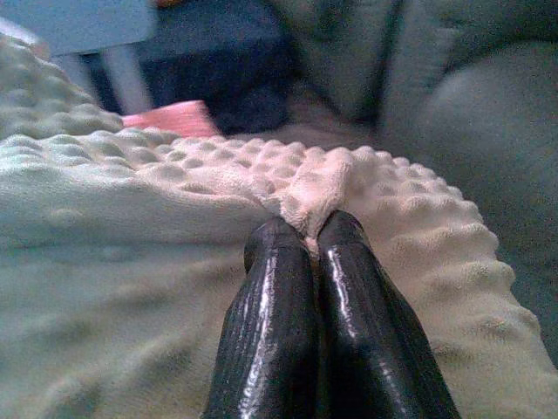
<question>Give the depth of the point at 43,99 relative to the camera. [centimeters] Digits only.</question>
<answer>17</answer>
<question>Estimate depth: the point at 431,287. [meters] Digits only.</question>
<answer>0.11</answer>
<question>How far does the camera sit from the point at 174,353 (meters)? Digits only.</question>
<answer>0.08</answer>
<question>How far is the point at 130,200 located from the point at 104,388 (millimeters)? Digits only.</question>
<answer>46</answer>
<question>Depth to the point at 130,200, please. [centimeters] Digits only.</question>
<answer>10</answer>
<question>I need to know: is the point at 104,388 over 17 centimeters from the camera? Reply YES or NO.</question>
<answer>NO.</answer>
